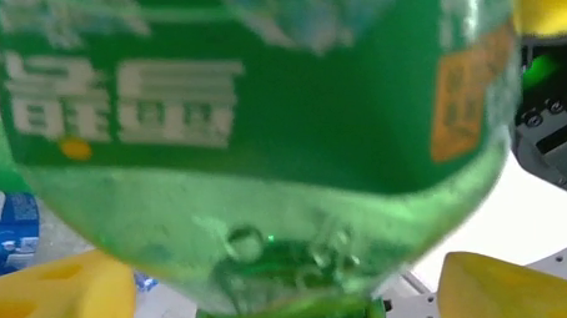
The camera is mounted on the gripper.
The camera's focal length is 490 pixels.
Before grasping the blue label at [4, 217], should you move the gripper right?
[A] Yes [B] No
[B] No
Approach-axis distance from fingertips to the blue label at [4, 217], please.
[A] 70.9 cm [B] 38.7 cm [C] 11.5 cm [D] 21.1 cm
[D] 21.1 cm
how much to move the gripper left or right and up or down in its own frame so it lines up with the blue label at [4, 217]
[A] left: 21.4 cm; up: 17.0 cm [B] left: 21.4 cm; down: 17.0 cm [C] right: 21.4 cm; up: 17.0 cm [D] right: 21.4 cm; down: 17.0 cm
[B] left: 21.4 cm; down: 17.0 cm
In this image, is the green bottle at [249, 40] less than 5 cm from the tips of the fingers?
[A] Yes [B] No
[B] No
